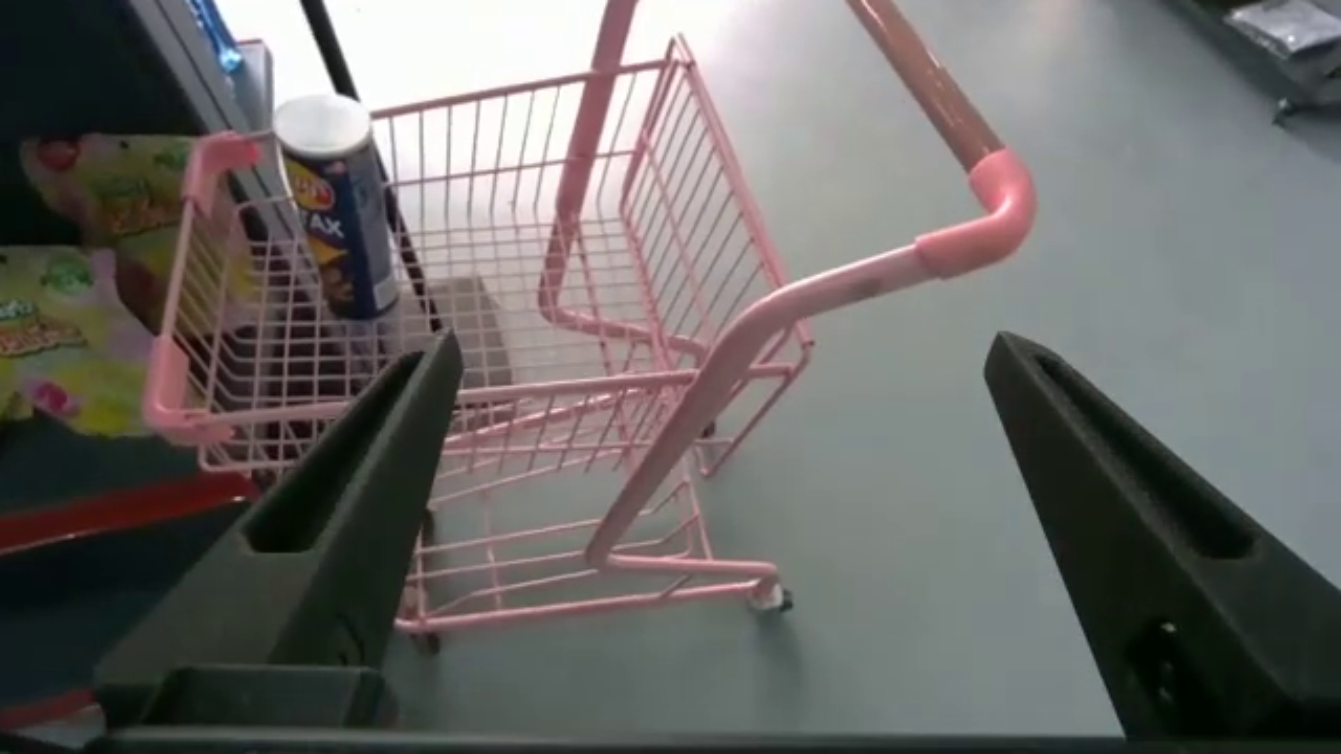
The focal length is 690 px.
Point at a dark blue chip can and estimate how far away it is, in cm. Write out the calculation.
Location: (336, 206)
Edges: (302, 214), (384, 196)
Span in the image = √((384 - 302)² + (214 - 196)²) = 84 px
True span ≈ 6.5 cm
Depth = focal length · true span / span in the image = 690 · 6.5 / 84 = 53.4 cm
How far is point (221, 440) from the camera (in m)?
0.48
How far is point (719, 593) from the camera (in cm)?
101.3
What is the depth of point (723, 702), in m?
1.06
